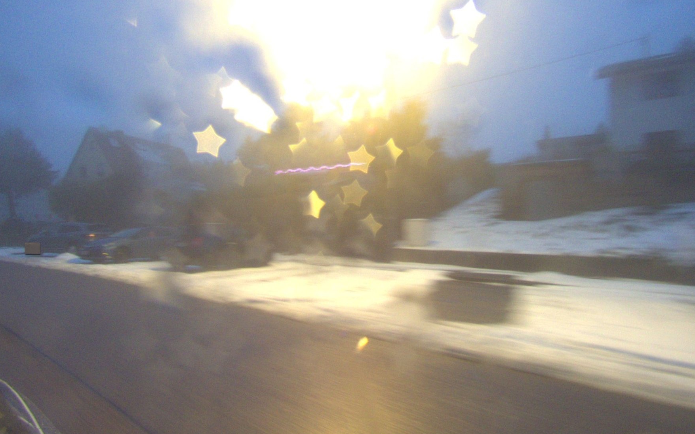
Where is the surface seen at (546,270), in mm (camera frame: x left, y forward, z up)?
(-5297, 10586, -1378)

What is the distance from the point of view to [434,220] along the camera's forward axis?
16.4 metres

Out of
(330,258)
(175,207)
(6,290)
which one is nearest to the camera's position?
(6,290)

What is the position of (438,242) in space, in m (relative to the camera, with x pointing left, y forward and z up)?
(-3.12, 13.60, -0.86)

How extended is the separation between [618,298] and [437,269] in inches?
193

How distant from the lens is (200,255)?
11420mm

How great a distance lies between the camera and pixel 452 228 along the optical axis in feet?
48.2

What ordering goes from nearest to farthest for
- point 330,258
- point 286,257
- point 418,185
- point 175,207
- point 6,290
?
point 6,290 → point 330,258 → point 286,257 → point 418,185 → point 175,207

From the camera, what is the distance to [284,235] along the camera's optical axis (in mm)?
16149

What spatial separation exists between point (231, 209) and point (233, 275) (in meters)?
7.64

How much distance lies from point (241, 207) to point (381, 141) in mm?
7056

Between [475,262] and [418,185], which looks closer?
[475,262]

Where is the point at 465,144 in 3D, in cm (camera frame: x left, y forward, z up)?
(-662, 2224, 393)

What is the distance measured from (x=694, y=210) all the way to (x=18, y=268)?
74.1ft

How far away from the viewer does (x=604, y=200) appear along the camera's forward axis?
1284cm

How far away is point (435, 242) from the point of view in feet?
44.5

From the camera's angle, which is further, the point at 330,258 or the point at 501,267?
the point at 330,258

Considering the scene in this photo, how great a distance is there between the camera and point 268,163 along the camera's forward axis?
52102mm

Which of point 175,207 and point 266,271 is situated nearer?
point 266,271

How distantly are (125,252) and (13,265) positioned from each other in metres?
5.31

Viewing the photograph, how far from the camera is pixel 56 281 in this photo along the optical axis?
10.8 meters

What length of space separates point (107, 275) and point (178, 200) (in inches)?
551

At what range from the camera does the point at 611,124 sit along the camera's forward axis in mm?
21531
